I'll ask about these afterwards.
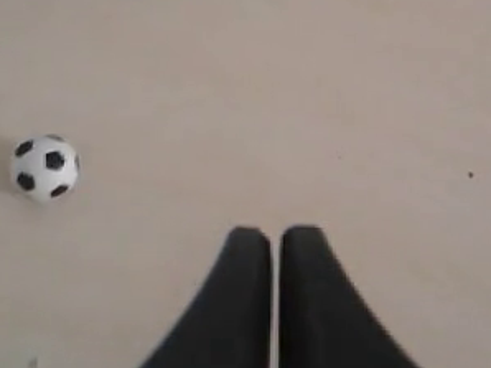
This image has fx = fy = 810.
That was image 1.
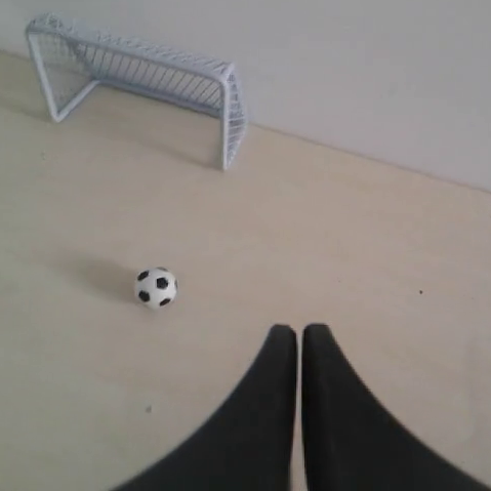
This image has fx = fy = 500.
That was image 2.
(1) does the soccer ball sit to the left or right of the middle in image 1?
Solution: left
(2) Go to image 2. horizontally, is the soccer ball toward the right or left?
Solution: left
